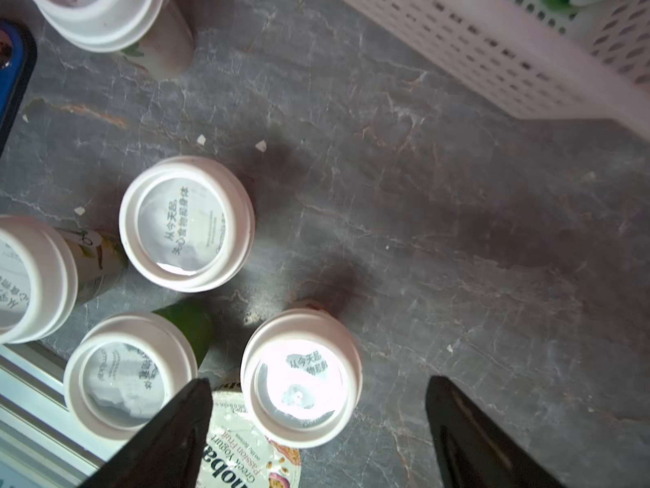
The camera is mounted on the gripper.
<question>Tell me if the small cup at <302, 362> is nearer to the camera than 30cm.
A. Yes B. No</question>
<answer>A</answer>
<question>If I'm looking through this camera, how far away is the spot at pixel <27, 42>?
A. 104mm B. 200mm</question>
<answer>B</answer>
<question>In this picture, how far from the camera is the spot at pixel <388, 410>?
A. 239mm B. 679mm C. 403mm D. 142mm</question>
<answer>A</answer>
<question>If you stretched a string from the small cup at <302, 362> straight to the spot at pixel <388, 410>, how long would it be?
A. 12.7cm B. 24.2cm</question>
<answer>A</answer>
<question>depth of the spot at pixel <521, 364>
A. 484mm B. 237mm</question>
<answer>B</answer>
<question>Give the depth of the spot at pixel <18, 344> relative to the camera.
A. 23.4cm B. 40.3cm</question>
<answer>A</answer>
